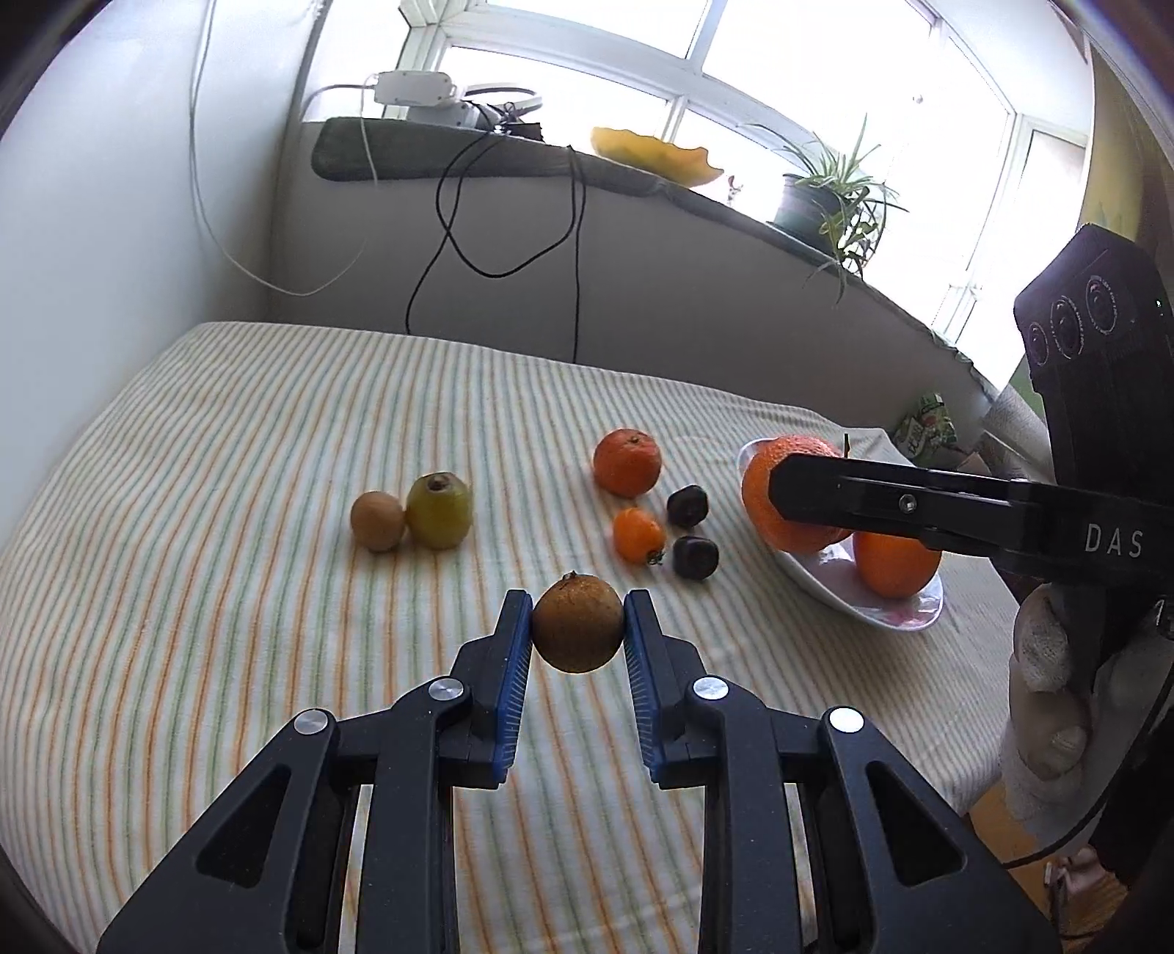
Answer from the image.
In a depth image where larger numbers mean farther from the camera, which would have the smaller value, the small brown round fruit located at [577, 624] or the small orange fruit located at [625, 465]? the small brown round fruit
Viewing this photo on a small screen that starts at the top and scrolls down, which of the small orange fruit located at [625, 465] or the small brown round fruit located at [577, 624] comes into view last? the small brown round fruit
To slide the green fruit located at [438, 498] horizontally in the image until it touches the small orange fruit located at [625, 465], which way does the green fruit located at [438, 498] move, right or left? right
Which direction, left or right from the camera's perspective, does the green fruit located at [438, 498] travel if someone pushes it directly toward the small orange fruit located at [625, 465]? right
